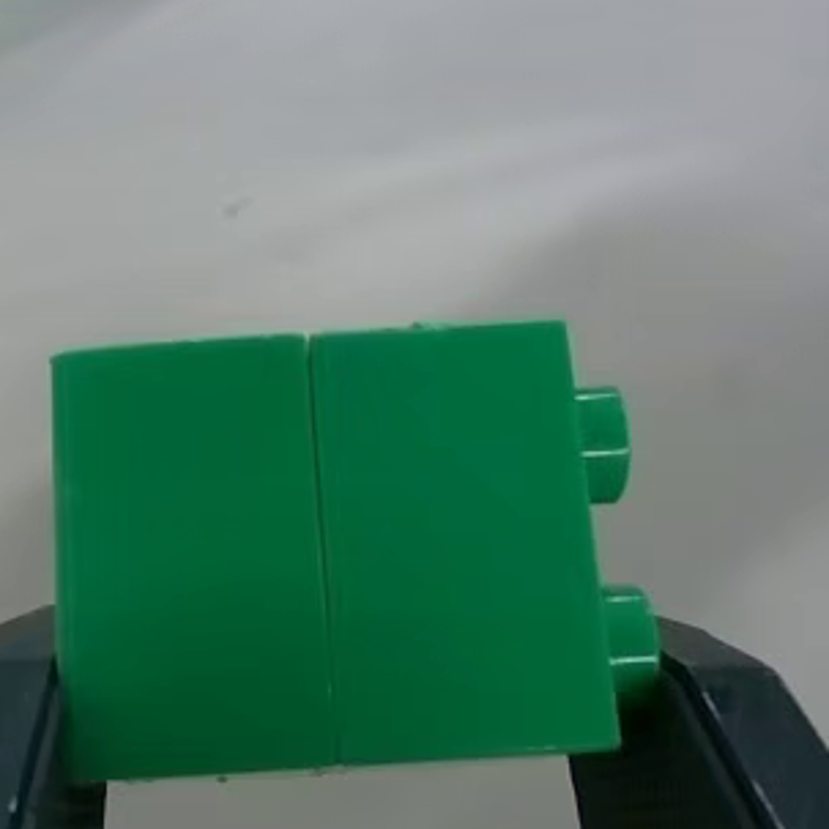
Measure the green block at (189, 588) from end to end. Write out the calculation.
Physical size: about 3.2 cm
Opposite edges: (172, 346), (202, 772)
Size in pixels = sqrt((202 - 172)^2 + (772 - 346)^2) = 427 px
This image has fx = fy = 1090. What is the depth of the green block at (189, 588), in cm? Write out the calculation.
Distance from the camera = focal length * physical size / size in pixels = 1090 * 3.2 / 427 = 8.2 cm
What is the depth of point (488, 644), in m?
0.077
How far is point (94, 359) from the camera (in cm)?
8.3
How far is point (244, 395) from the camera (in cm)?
8.2
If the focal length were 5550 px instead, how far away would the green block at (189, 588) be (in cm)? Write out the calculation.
Distance from the camera = focal length * physical size / size in pixels = 5550 * 3.2 / 427 = 41.6 cm
